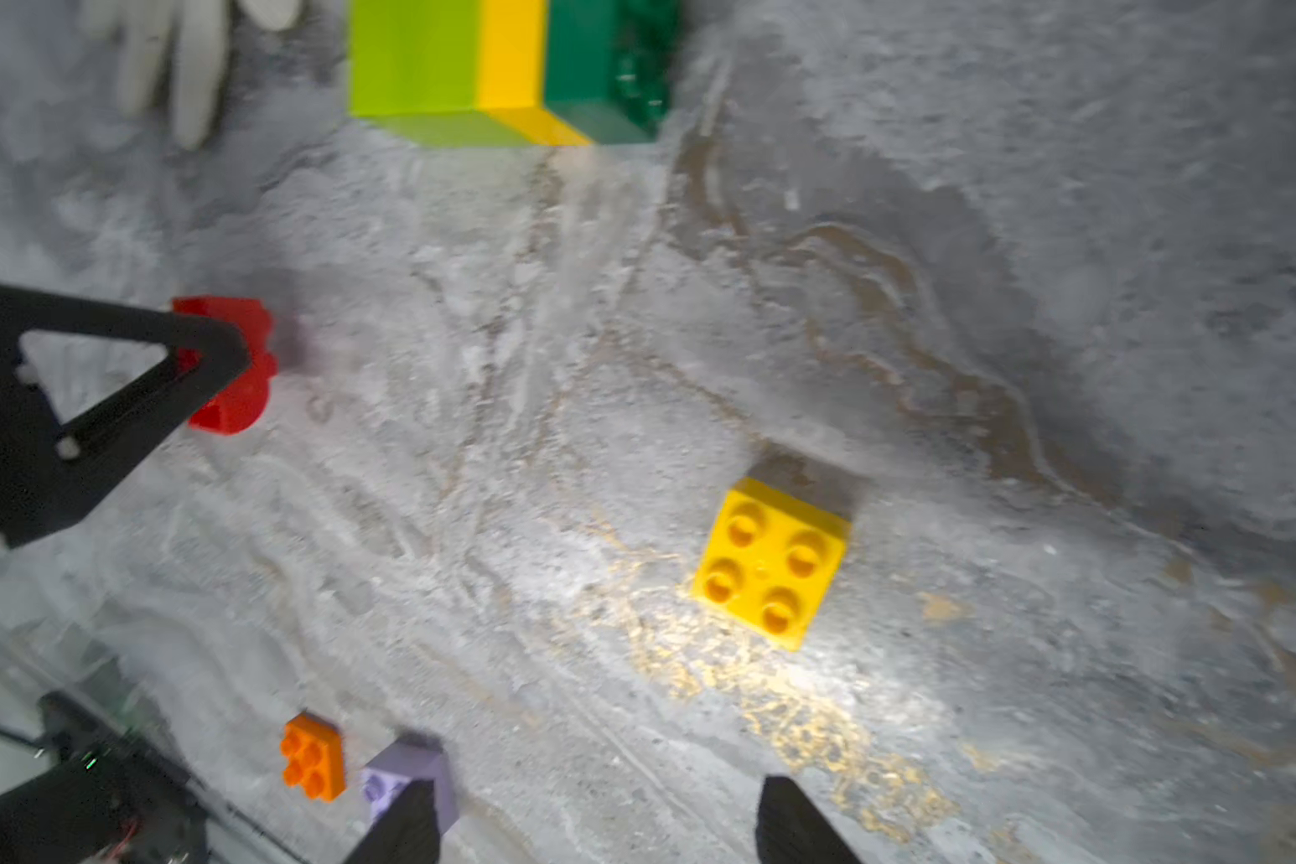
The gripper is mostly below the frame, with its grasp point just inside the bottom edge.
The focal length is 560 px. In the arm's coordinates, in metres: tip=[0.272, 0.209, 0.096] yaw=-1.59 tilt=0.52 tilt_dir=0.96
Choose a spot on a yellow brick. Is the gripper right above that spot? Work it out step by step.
Yellow brick: at (775, 550)
Where the gripper would land: (731, 616)
Gap right in the image ~ 0.015 m
Gap up in the image ~ 0.027 m
Image right, in the arm's axes = (cos(yaw), sin(yaw)) = (cos(-1.59), sin(-1.59)) = (-0.019, -1.000)
Image up, in the arm's axes = (-sin(yaw), cos(yaw)) = (1.000, -0.019)
Move = gap right * image right + gap up * image up = 0.015 * (-0.019, -1.000) + 0.027 * (1.000, -0.019) = (0.027, -0.016) m
Target = tip + move = (0.272, 0.209) + (0.027, -0.016) = (0.299, 0.193) m
Length of the move = sqrt(0.027**2 + (-0.016)**2) = 0.031 m
Lined up (within 0.02 m)? 0.031 >= 0.02, so no
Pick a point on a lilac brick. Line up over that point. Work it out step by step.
Lilac brick: at (406, 763)
Where the gripper would land: (731, 616)
Gap right in the image ~ -0.133 m
Gap up in the image ~ -0.085 m
Image right, in the arm's axes = (cos(yaw), sin(yaw)) = (cos(-1.59), sin(-1.59)) = (-0.019, -1.000)
Image up, in the arm's axes = (-sin(yaw), cos(yaw)) = (1.000, -0.019)
Move = gap right * image right + gap up * image up = -0.133 * (-0.019, -1.000) + (-0.085) * (1.000, -0.019) = (-0.082, 0.135) m
Target = tip + move = (0.272, 0.209) + (-0.082, 0.135) = (0.190, 0.344) m
Length of the move = sqrt((-0.082)**2 + 0.135**2) = 0.158 m
Already lined up (within 0.02 m)? 0.158 >= 0.02, so no
